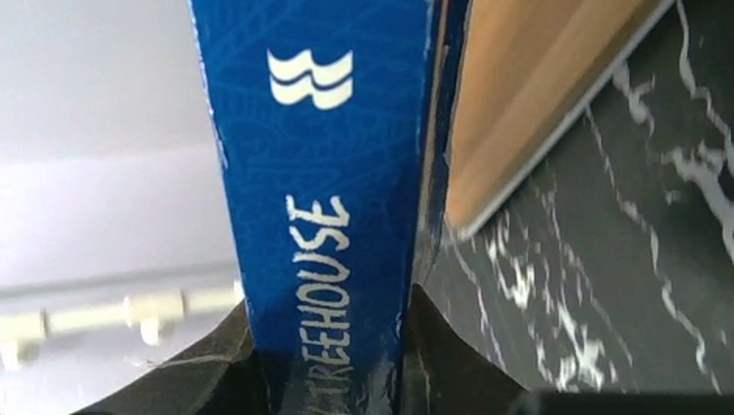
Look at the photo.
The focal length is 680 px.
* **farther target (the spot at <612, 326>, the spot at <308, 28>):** The spot at <612, 326>.
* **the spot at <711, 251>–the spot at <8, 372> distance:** 787 mm.
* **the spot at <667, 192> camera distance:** 237 mm.
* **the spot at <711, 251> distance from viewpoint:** 222 mm.
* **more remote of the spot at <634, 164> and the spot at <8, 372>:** The spot at <8, 372>.
